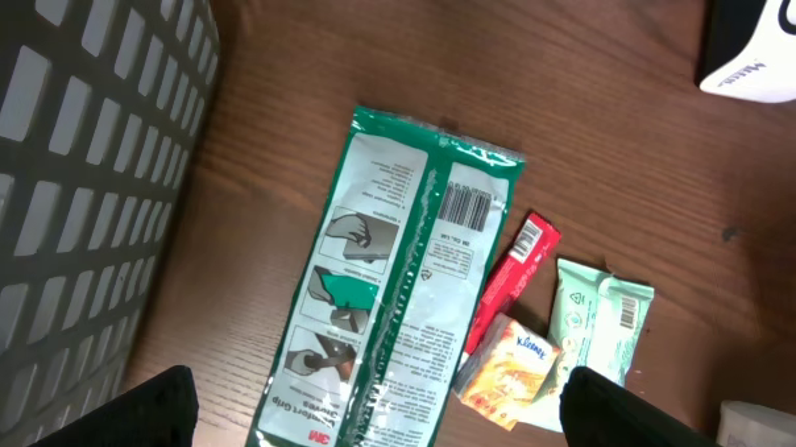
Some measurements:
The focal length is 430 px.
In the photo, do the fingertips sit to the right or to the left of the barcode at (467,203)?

left

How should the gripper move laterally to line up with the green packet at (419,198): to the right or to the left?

right

